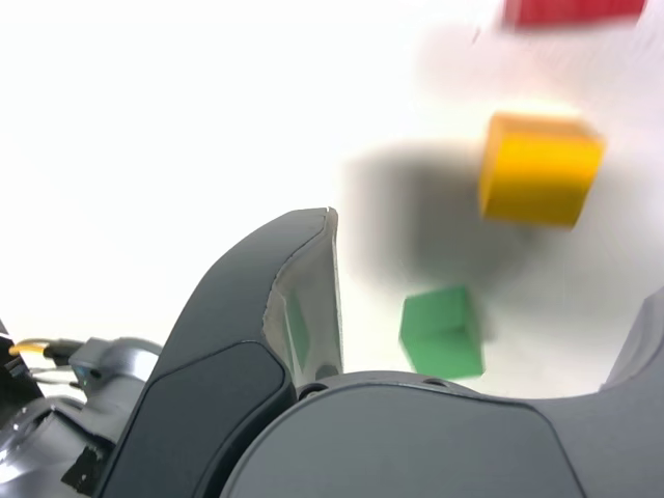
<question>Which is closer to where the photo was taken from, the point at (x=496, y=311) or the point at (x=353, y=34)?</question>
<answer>the point at (x=353, y=34)</answer>
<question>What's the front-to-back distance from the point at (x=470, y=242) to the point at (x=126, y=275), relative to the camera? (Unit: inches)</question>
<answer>3.3 in</answer>
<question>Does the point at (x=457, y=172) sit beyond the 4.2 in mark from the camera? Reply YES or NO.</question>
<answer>YES</answer>
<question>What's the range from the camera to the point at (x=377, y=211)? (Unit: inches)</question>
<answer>9.6 in</answer>
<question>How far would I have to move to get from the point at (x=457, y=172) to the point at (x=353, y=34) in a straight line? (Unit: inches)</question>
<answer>3.5 in</answer>
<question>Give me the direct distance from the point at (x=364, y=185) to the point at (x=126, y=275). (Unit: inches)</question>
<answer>8.4 in</answer>
